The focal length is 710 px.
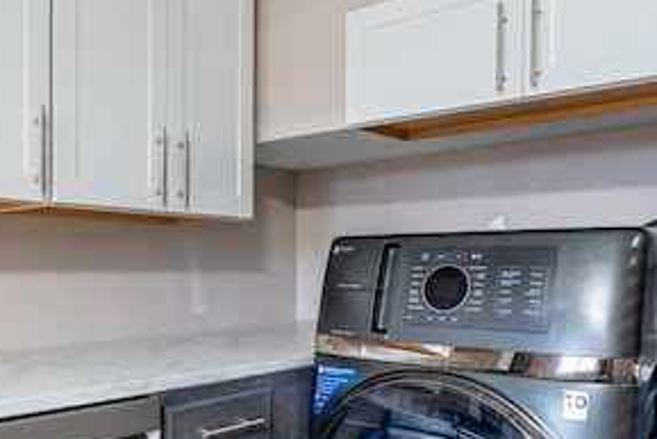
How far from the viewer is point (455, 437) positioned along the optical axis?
1.58 meters

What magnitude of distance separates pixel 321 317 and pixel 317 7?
3.01 feet

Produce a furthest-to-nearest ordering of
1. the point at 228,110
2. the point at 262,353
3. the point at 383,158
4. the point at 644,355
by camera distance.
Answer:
the point at 383,158 → the point at 228,110 → the point at 262,353 → the point at 644,355

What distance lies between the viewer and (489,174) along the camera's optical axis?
7.73 feet

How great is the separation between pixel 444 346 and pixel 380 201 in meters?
1.02

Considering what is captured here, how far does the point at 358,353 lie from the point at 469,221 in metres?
0.81

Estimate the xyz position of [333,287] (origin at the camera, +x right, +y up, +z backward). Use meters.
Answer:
(0.00, -0.17, -1.81)

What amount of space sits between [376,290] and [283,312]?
3.27ft

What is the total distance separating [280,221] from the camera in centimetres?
270

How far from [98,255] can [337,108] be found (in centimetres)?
81

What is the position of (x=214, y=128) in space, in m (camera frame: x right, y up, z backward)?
(-0.33, 0.26, -2.06)

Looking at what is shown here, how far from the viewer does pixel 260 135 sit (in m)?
2.22

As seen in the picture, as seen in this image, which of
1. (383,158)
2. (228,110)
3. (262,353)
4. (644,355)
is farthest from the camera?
(383,158)

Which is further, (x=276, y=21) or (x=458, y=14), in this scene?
(x=276, y=21)

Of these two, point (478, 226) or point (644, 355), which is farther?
point (478, 226)

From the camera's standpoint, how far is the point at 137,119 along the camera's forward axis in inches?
71.6

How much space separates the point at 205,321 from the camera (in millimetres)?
2356

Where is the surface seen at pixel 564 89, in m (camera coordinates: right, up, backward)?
(0.51, 0.28, -1.76)

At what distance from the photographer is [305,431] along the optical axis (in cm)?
177

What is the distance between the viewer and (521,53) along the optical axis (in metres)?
1.81

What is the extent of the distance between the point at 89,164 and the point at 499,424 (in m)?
1.09

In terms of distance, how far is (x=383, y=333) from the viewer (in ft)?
5.54
